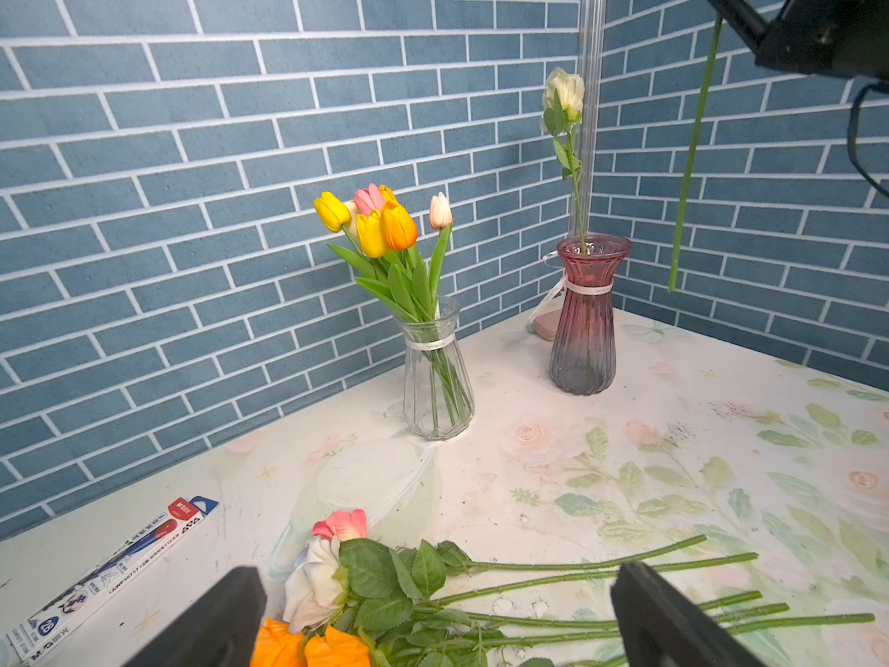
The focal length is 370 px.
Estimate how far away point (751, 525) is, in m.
0.393
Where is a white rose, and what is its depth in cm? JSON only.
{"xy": [313, 589], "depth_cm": 32.4}
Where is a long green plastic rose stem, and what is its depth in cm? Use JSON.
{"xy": [713, 47], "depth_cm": 35.3}
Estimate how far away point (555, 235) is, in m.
0.916
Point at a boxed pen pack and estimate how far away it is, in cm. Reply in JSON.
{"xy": [43, 631], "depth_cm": 37.6}
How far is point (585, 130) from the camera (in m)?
0.812
